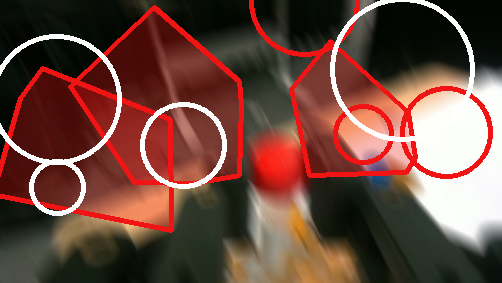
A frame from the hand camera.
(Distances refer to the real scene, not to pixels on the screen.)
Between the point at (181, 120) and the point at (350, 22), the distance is 1.89 metres.
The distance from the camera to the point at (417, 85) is 0.59 metres.
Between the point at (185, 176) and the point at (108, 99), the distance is 1.81 metres.
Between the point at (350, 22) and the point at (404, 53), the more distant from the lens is the point at (350, 22).
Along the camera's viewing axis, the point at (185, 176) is 0.43 metres out.
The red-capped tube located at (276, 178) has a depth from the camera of 0.08 metres.
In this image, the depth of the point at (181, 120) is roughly 1.62 metres.
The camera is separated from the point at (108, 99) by 1.96 metres.
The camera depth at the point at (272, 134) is 1.49 metres.
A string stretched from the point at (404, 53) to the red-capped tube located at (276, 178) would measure 1.63 metres.
